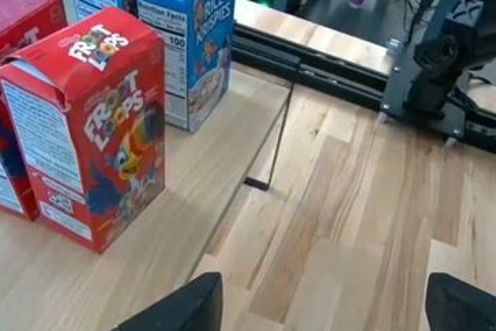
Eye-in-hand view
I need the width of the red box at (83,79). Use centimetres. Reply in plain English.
Maybe 7.8 centimetres.
